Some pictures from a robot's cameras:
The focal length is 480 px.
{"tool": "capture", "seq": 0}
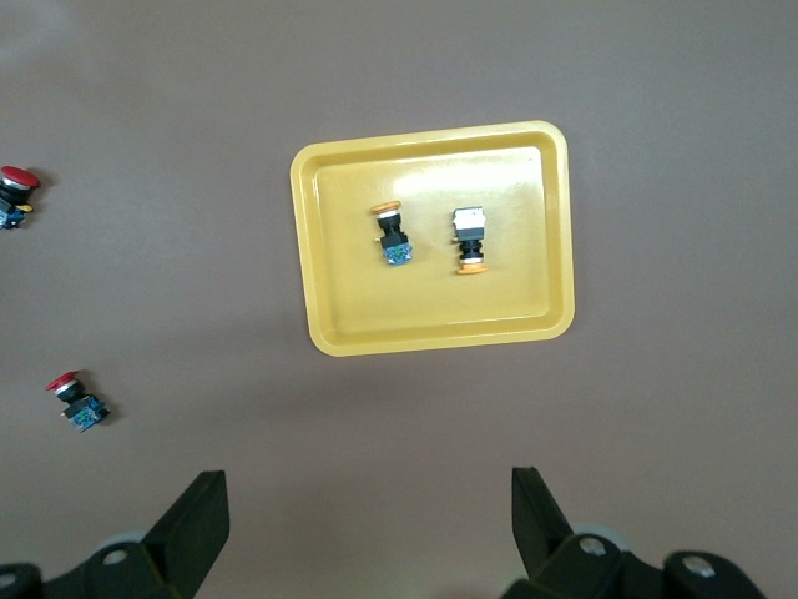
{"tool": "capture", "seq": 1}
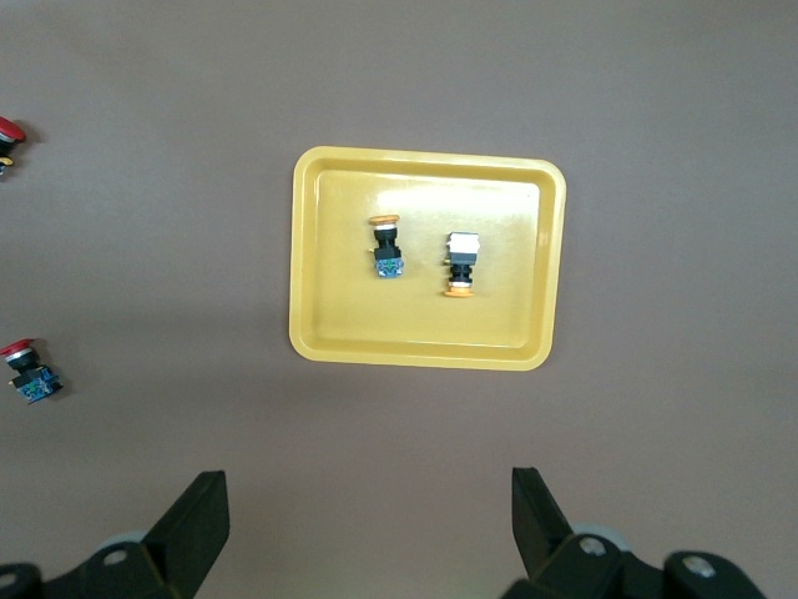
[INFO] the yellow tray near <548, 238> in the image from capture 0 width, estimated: 13.1 inches
